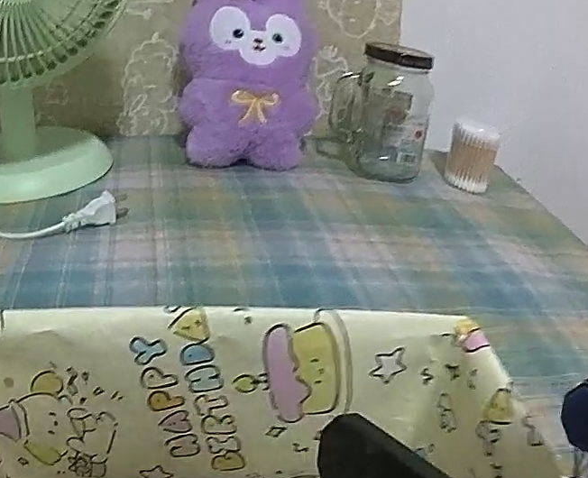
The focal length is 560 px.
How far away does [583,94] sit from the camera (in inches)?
28.70

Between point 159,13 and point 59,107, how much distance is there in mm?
157

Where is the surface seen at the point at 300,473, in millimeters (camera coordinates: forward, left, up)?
(211, -5, -94)

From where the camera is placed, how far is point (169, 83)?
60.9 centimetres

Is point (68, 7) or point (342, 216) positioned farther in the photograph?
point (342, 216)

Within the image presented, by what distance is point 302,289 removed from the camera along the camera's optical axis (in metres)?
0.38

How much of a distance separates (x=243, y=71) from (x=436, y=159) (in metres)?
0.28

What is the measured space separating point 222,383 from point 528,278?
0.36 meters

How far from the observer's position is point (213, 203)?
19.01 inches

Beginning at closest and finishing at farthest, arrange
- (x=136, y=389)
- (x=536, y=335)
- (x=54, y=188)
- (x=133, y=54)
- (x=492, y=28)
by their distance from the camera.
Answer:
(x=136, y=389) → (x=536, y=335) → (x=54, y=188) → (x=133, y=54) → (x=492, y=28)

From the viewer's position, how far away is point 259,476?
205mm

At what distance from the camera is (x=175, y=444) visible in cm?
19.0

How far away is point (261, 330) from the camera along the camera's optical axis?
0.18 m

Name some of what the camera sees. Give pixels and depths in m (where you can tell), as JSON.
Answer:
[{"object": "purple plush toy", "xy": [248, 72], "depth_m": 0.529}, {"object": "green desk fan", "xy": [13, 38], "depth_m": 0.361}, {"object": "glass jar", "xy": [391, 109]}, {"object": "yellow cartoon-print box", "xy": [211, 371], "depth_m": 0.181}, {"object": "cotton-swab tub", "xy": [473, 155], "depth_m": 0.602}]

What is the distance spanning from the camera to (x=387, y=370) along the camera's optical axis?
19.5 centimetres

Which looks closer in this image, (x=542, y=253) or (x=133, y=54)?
(x=542, y=253)

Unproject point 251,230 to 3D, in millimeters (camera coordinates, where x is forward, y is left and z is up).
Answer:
(447, 34, 7)

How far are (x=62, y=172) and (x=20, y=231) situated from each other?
94mm
